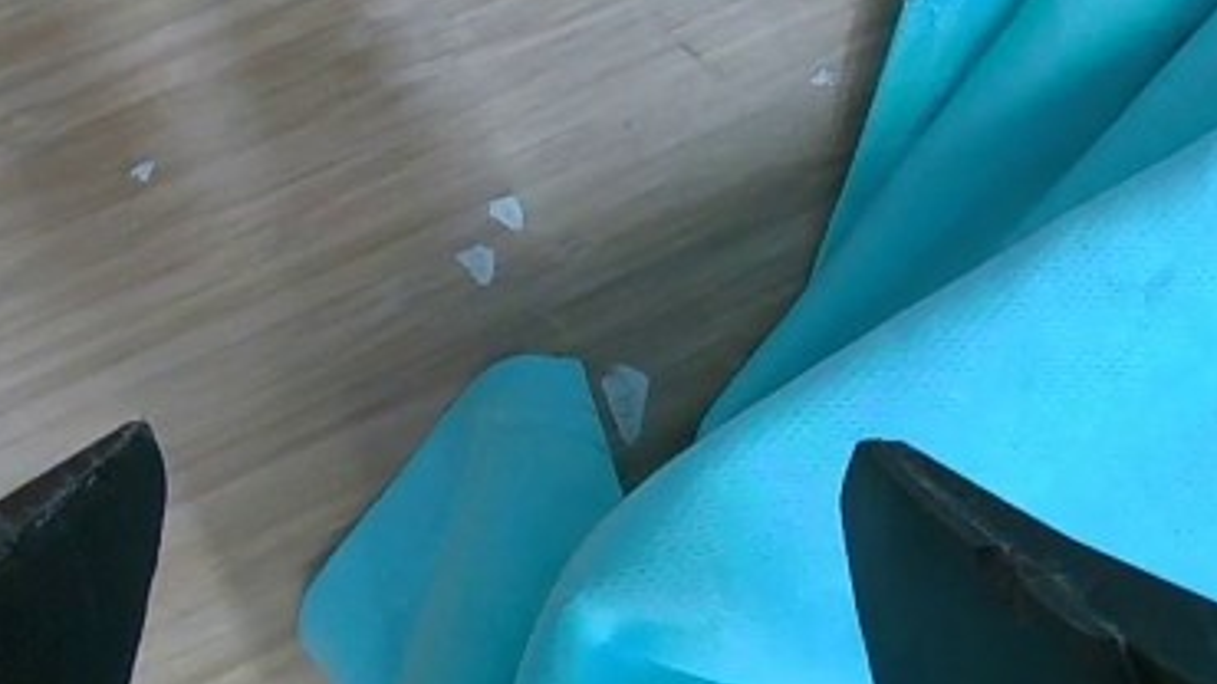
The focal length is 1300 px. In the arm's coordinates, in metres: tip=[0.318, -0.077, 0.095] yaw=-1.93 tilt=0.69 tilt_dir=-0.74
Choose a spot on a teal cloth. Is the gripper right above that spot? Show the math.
Teal cloth: at (1208, 258)
Where the gripper would land: (375, 295)
Gap right in the image ≈ 0.123 m
Gap up in the image ≈ 0.012 m
Image right, in the arm's axes = (cos(yaw), sin(yaw)) = (cos(-1.93), sin(-1.93)) = (-0.352, -0.936)
Image up, in the arm's axes = (-sin(yaw), cos(yaw)) = (0.936, -0.352)
Move = gap right × image right + gap up × image up = 0.123 × (-0.352, -0.936) + 0.012 × (0.936, -0.352) = (-0.032, -0.119) m
Goal = tip + move = (0.318, -0.077) + (-0.032, -0.119) = (0.286, -0.196) m
Length of the move = √((-0.032)² + (-0.119)²) = 0.123 m
Lined up (within 0.02 m)? 0.123 ≥ 0.02, so no
